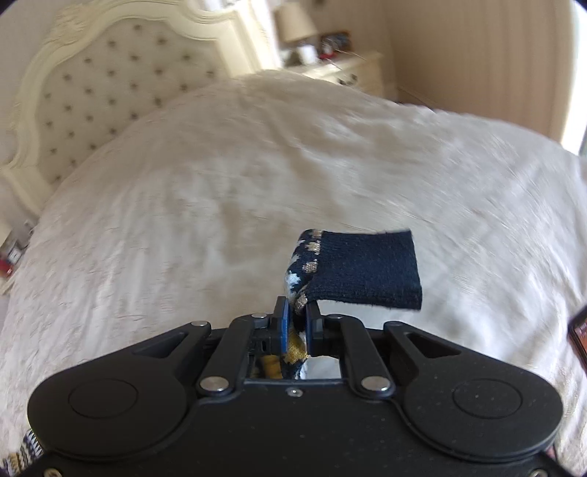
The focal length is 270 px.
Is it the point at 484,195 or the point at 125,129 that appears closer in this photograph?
the point at 484,195

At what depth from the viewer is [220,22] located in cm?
111.8

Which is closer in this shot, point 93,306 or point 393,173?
point 393,173

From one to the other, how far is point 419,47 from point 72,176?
2.187m

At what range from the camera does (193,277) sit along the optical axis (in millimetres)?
433

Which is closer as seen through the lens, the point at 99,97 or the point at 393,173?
the point at 393,173

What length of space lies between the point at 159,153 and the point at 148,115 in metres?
0.452

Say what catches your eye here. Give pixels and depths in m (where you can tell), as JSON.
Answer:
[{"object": "navy cuff", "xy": [367, 271]}, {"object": "tufted headboard", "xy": [102, 84], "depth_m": 1.028}]

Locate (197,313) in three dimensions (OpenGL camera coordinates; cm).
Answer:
(-14.5, -11.0, -37.4)

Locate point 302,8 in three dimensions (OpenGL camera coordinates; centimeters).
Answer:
(4.1, 132.5, -115.9)

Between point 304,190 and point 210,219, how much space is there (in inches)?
8.83

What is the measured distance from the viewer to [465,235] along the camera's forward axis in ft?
0.679

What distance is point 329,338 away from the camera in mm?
93

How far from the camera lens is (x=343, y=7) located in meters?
1.277

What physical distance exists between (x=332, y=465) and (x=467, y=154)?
329 millimetres

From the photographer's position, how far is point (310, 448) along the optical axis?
0.125ft

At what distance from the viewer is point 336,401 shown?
0.051 meters

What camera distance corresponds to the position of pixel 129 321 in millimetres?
420
